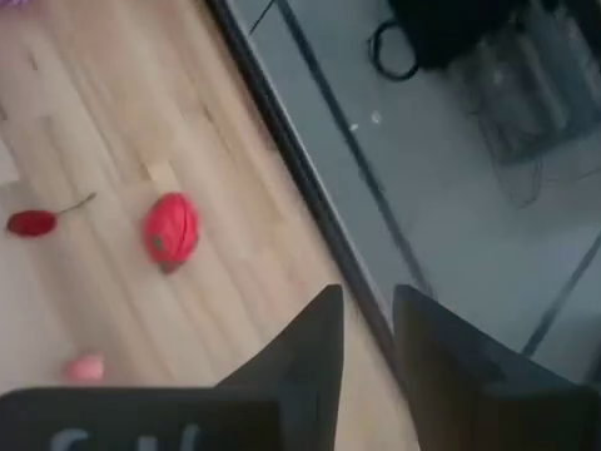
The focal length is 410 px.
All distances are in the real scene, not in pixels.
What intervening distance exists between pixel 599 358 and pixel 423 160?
1940 mm

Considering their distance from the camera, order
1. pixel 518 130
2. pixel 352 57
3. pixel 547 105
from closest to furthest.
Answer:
pixel 352 57 < pixel 547 105 < pixel 518 130

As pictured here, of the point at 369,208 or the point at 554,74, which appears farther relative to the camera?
the point at 554,74

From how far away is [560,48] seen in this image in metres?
2.108

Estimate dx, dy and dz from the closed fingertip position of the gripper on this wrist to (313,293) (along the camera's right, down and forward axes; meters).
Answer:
(-0.003, 0.061, 0.370)

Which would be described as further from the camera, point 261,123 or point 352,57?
point 352,57

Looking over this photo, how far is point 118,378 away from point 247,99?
0.331 meters

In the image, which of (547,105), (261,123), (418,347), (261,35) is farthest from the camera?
(547,105)

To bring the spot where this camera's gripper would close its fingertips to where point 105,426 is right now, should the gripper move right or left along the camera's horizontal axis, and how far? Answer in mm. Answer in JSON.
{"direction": "left", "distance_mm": 36}

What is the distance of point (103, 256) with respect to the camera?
0.370m

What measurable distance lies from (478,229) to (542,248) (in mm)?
704

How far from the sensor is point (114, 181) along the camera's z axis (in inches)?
15.45

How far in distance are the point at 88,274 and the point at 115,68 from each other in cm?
21.0

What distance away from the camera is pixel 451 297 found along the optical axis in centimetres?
191.7

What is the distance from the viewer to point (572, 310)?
2547 mm

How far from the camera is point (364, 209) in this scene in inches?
69.13

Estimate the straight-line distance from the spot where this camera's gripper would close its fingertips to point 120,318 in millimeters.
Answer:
316

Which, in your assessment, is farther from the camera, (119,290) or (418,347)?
(119,290)

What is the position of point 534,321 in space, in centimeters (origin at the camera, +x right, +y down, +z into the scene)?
(137.5, 56.3, 226.0)

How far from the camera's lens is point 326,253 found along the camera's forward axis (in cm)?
50.3

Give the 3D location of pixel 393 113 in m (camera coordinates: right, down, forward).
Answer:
(0.480, -0.573, 2.038)

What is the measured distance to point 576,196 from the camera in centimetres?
304.4

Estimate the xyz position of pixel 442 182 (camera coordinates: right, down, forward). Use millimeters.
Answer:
(765, -232, 2118)

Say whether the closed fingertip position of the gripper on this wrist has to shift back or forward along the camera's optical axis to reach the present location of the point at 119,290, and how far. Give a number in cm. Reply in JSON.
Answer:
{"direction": "forward", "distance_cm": 26.2}

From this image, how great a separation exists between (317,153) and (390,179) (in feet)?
1.361

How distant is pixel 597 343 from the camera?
2621 millimetres

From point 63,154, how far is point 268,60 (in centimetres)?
144.0
